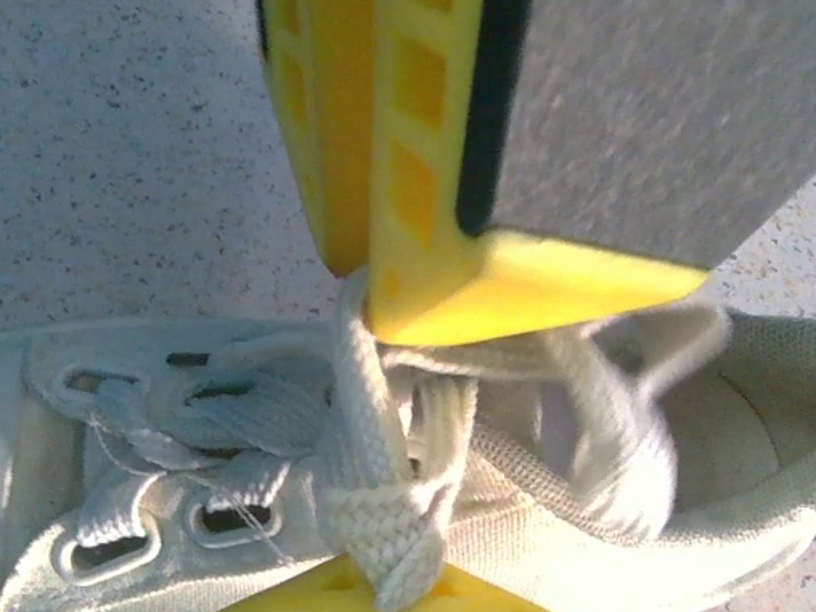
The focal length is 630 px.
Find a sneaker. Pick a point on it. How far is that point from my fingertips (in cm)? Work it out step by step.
Where the fingertips would meet: at (390, 591), depth ≈ 9.3 cm
Sneaker: at (87, 484), depth ≈ 13.7 cm
Ahead = object depth - fingertip depth = 13.7 - 9.3 = 4.4 cm
Right of the fingertips ≈ -6.6 cm
Down from the fingertips ≈ -0.7 cm
Straight-line distance = sqrt(ahead^2 + right^2 + down^2) = sqrt(4.4^2 + (-6.6)^2 + (-0.7)^2) = 8.0 cm
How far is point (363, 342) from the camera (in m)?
0.085
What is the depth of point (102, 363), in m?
0.145
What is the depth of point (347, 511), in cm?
7.3
